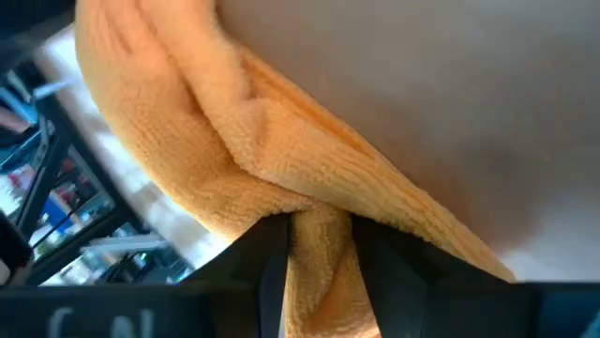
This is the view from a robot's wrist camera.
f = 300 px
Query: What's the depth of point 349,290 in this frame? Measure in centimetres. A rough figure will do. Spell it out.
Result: ten centimetres
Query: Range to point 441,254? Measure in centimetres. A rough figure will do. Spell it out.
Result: seven centimetres
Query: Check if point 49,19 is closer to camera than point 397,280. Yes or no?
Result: no
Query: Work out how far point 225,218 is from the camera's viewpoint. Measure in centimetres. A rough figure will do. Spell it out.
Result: ten centimetres
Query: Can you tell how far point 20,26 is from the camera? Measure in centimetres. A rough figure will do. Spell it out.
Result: eleven centimetres
